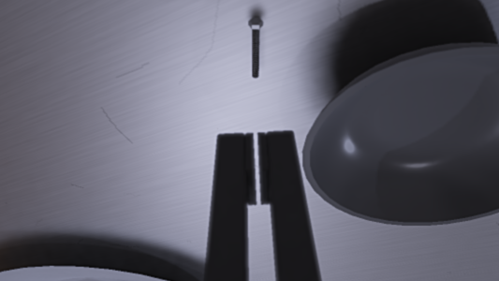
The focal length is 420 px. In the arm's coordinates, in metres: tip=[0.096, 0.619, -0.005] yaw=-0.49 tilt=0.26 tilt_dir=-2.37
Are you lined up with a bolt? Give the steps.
Bolt: at (256, 30)
Where the gripper would land: (263, 14)
Offset right in the image ≈ -0.003 m
Offset up in the image ≈ -0.005 m
Image right, in the arm's axes = (cos(yaw), sin(yaw)) = (cos(-0.49), sin(-0.49)) = (0.882, -0.471)
Image up, in the arm's axes = (-sin(yaw), cos(yaw)) = (0.471, 0.882)
Move = offset right * image right + offset up * image up = -0.003 * (0.882, -0.471) + (-0.005) * (0.471, 0.882) = (-0.005, -0.003) m
Target = tip + move = (0.096, 0.619) + (-0.005, -0.003) = (0.091, 0.616) m
Length of the move = sqrt((-0.005)^2 + (-0.003)^2) = 0.006 m
Lined up (within 0.02 m)? 0.006 < 0.02, so yes
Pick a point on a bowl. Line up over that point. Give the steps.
Bowl: at (437, 136)
Where the gripper would land: (263, 14)
Offset right in the image ≈ 0.075 m
Offset up in the image ≈ -0.061 m
Image right, in the arm's axes = (cos(yaw), sin(yaw)) = (cos(-0.49), sin(-0.49)) = (0.882, -0.471)
Image up, in the arm's axes = (-sin(yaw), cos(yaw)) = (0.471, 0.882)
Move = offset right * image right + offset up * image up = 0.075 * (0.882, -0.471) + (-0.061) * (0.471, 0.882) = (0.037, -0.089) m
Target = tip + move = (0.096, 0.619) + (0.037, -0.089) = (0.133, 0.530) m
Length of the move = sqrt(0.037^2 + (-0.089)^2) = 0.096 m
Lined up before the move (within 0.02 m)? 0.096 >= 0.02, so no
